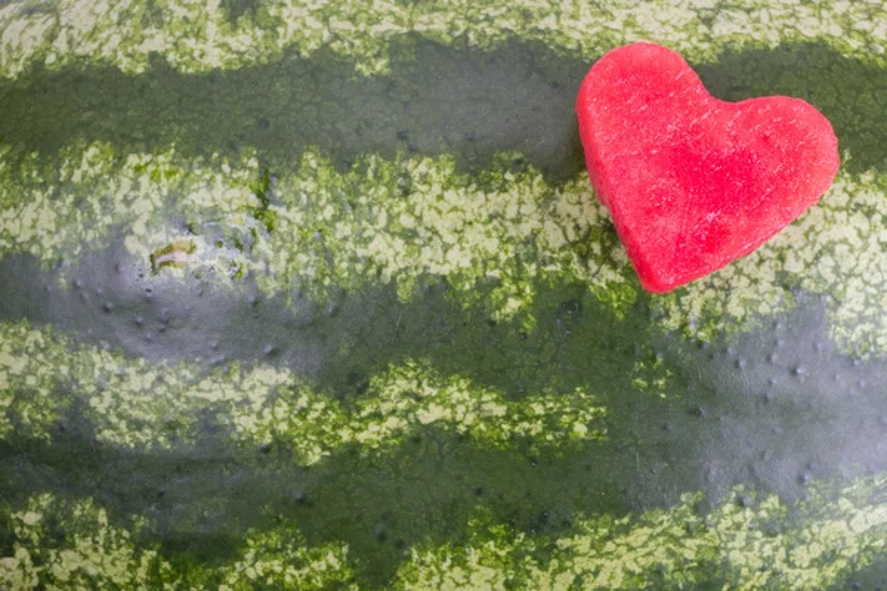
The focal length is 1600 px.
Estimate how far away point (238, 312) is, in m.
0.35
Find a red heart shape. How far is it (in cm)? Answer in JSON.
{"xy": [695, 164], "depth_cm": 32.8}
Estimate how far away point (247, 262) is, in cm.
34.6
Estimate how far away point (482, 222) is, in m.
0.35
